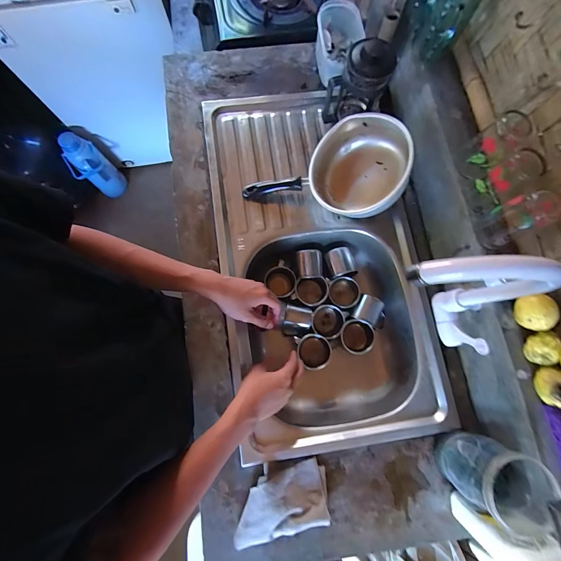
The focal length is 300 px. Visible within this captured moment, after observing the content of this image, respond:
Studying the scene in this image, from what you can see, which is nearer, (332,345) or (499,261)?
(499,261)

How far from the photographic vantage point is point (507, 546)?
40.5 centimetres

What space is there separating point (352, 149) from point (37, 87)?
124.8 cm

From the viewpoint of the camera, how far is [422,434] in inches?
21.63

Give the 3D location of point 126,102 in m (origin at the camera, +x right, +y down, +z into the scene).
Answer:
(-0.626, -0.727, 1.239)

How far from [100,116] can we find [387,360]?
57.80 inches

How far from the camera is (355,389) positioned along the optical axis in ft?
2.19

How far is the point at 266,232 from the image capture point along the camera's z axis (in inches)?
25.22

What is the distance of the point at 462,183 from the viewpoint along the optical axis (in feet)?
1.81

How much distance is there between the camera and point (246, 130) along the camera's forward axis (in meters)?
0.70

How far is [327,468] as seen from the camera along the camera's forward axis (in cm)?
54.5

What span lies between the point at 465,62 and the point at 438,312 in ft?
1.57

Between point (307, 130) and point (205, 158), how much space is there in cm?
24.5

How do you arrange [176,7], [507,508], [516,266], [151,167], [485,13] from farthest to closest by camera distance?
[151,167] → [176,7] → [485,13] → [507,508] → [516,266]

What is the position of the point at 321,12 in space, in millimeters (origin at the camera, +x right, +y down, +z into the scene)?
(94, -616, 699)

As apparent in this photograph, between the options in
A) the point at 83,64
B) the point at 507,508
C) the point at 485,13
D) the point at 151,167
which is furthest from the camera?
the point at 151,167

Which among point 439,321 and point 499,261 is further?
point 439,321

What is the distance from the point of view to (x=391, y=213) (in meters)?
0.66

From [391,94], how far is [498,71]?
257 mm

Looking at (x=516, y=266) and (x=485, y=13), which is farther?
(x=485, y=13)

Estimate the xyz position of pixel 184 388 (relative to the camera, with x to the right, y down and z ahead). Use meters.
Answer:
(-0.141, 0.158, 0.445)

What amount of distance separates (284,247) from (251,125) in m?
0.29

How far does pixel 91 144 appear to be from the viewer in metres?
1.39
